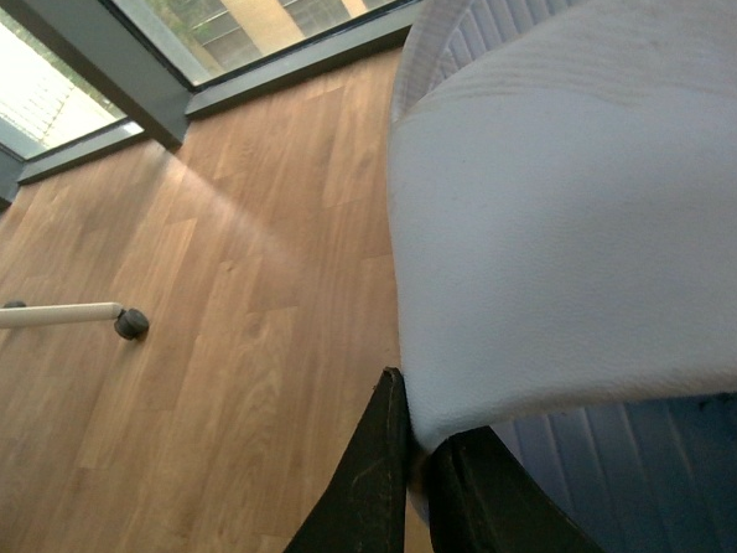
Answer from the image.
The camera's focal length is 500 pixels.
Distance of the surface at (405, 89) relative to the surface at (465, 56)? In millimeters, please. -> 21 millimeters
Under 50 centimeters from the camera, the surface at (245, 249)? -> No
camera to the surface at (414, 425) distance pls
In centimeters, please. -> 7.8 centimeters
